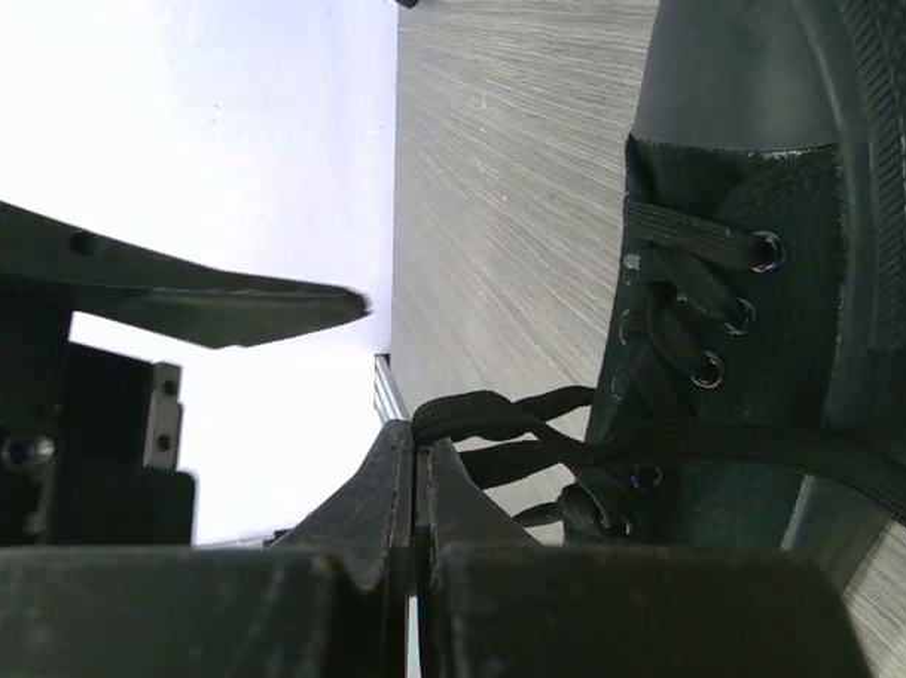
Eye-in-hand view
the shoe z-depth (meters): 0.134
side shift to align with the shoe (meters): 0.081 to the right
